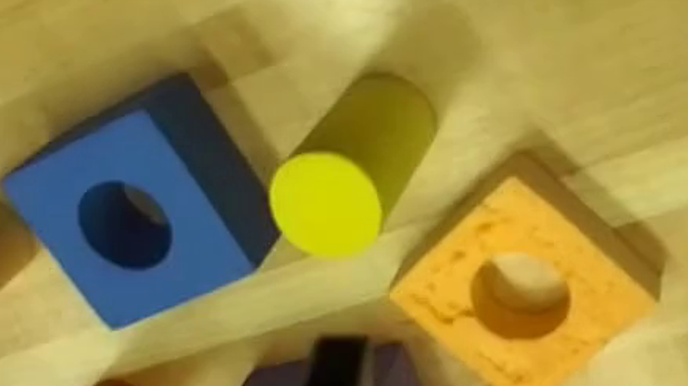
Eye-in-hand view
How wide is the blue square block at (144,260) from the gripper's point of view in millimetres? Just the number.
82
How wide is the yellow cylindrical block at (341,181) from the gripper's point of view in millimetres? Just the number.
36
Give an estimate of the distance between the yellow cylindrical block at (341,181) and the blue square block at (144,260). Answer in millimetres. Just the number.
126
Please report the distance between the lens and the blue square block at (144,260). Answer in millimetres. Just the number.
454
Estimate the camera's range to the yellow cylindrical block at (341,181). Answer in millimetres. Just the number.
368
